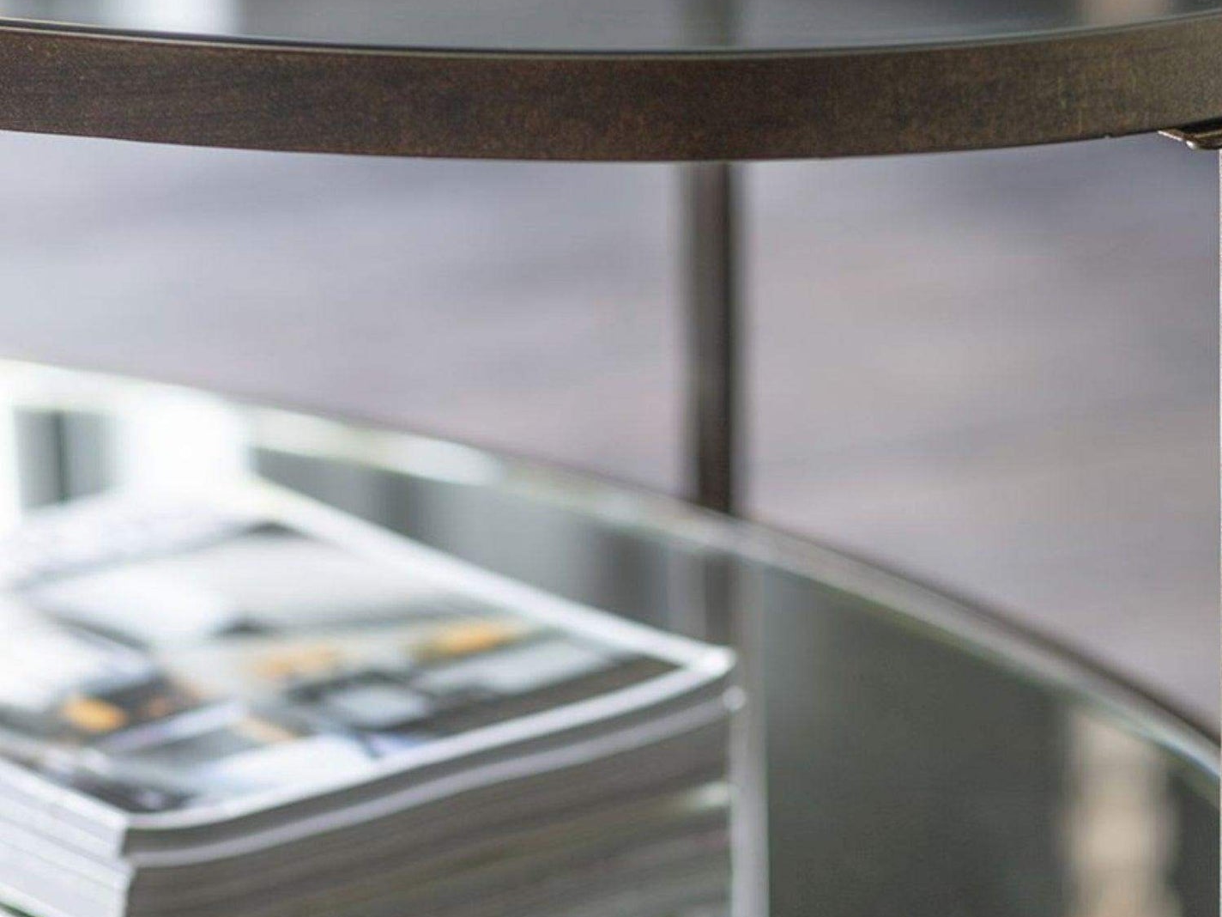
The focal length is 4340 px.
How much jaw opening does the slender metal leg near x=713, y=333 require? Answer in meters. roughly 0.020 meters
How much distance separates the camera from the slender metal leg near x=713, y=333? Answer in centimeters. roughly 166.1 centimeters
